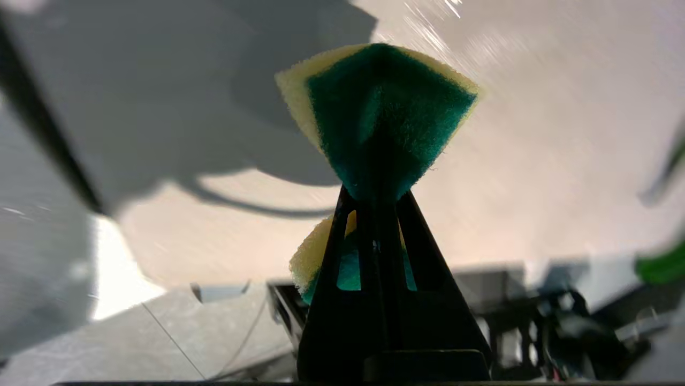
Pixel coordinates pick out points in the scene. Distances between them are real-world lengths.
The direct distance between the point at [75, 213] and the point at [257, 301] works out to 1282 mm.
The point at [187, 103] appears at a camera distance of 289 mm.
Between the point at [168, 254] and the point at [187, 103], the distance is 150 mm.
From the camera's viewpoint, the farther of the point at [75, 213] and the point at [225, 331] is the point at [225, 331].
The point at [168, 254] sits 341 mm from the camera.
